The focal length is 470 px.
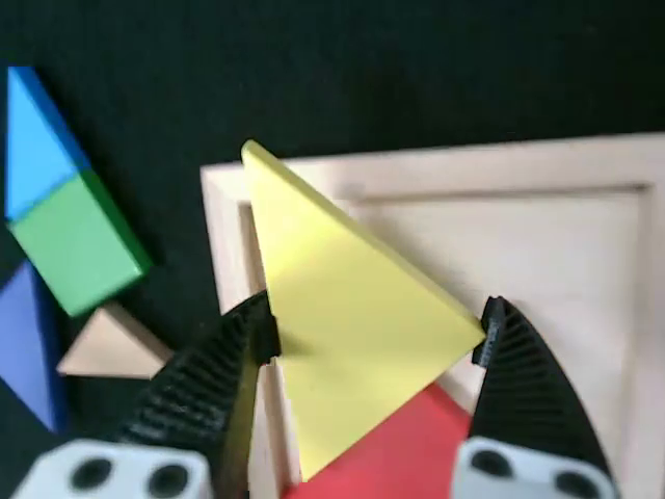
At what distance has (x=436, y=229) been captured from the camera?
130 mm

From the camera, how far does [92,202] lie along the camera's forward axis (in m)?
0.147

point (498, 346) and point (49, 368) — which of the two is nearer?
point (498, 346)

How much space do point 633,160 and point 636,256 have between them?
0.024 meters

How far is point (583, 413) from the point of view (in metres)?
0.086

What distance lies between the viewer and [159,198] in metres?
0.151

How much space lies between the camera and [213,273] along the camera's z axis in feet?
0.502

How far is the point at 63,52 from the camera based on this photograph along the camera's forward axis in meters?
0.146

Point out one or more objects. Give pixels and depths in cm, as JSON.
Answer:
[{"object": "wooden tray", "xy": [436, 173], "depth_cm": 12.4}, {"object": "red triangle", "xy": [390, 457], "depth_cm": 14.9}, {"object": "yellow triangle", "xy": [343, 313], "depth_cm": 11.8}]

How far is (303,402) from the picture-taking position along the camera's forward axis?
13.1 cm

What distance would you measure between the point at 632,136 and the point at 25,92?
0.549ft

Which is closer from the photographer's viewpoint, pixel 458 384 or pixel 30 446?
pixel 458 384

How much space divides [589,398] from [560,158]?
6.8 centimetres

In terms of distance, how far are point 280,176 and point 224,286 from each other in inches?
2.07

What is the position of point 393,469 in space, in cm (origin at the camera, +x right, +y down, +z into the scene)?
(2.1, 7.2, 15.0)

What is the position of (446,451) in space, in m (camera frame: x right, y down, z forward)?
(0.036, 0.063, 0.142)

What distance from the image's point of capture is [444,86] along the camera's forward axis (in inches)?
4.82

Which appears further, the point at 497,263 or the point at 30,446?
the point at 30,446
